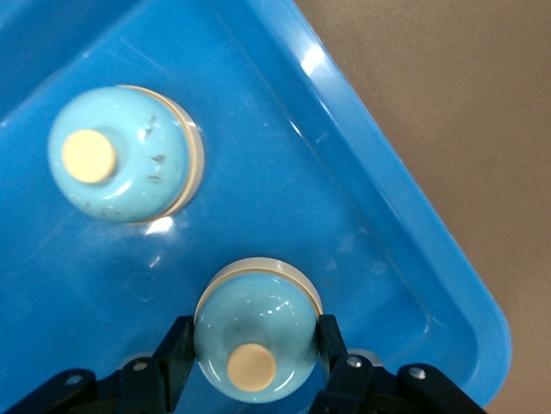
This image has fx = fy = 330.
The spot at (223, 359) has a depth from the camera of 13.7 cm.
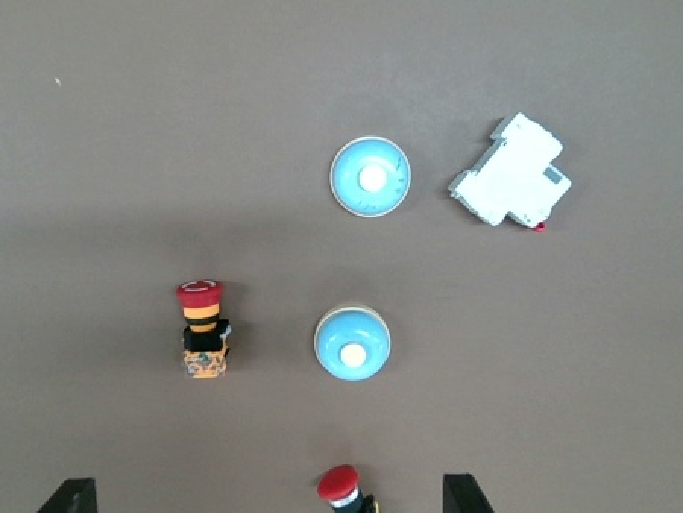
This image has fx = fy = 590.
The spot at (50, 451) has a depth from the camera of 51.9 cm.
